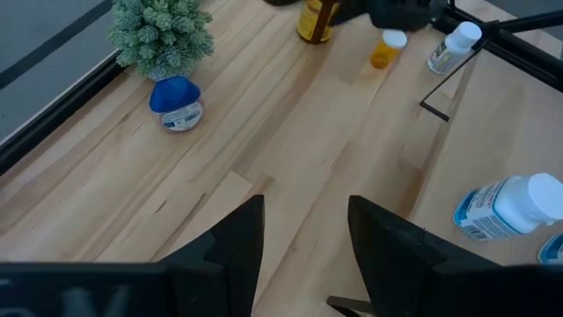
The Euclidean distance from the gripper fingertips to the blue-capped bottle at x=177, y=102 is 32.9 centimeters.
